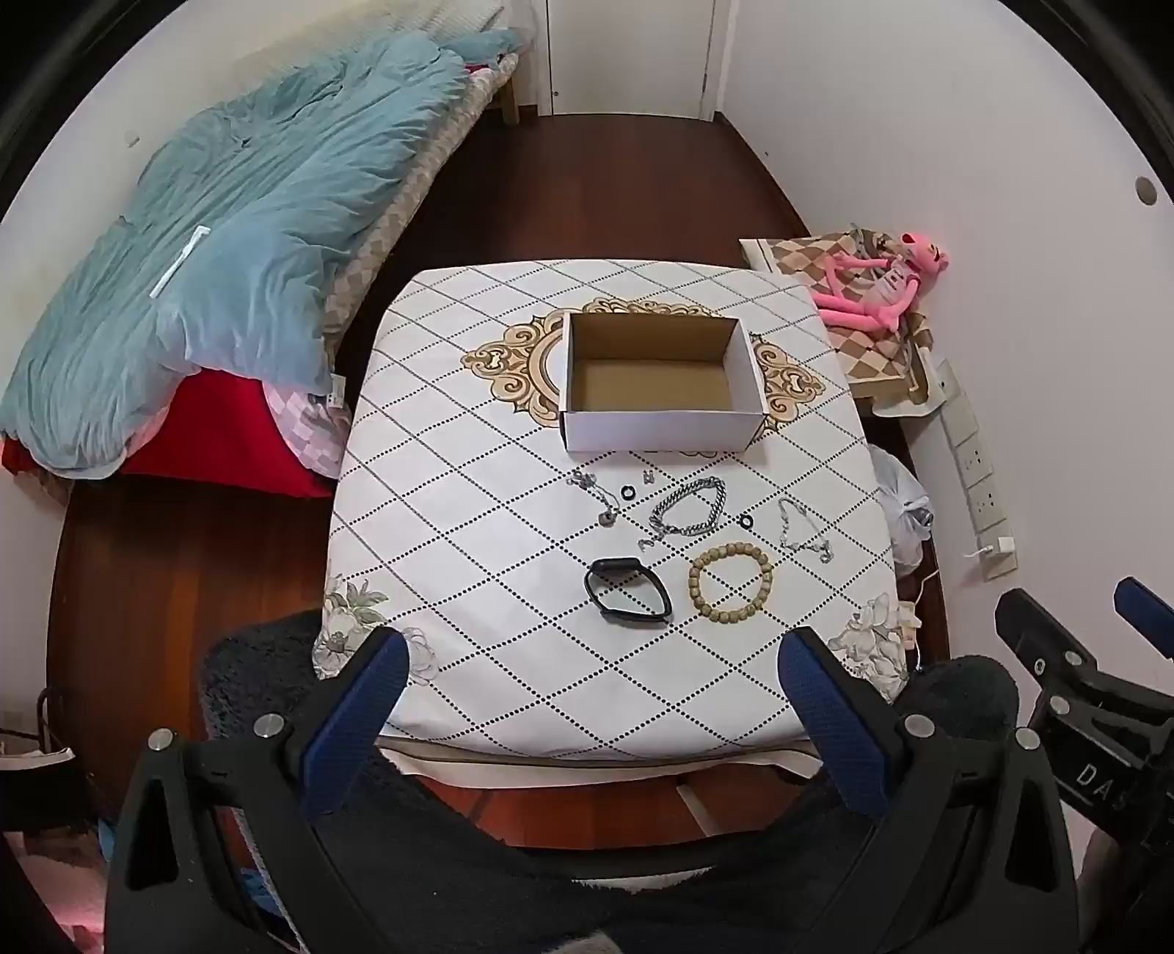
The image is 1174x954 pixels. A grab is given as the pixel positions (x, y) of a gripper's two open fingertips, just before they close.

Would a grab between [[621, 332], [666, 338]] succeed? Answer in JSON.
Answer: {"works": false, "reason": "too_narrow"}

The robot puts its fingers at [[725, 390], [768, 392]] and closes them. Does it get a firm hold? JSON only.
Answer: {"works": true}

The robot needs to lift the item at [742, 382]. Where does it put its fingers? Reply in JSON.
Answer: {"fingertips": [[654, 408], [658, 455]]}

